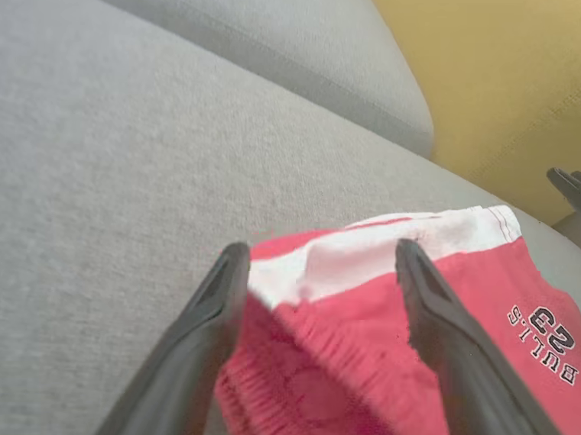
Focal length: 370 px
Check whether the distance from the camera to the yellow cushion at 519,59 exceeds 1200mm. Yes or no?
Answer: No
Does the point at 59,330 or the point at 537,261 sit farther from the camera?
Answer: point at 537,261
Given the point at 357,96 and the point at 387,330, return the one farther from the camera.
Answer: point at 357,96
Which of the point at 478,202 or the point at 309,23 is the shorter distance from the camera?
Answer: point at 478,202
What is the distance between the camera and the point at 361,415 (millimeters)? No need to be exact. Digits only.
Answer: 134
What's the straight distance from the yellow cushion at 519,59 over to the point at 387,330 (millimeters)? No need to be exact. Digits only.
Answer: 607
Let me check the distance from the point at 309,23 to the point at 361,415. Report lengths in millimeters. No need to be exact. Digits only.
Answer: 519
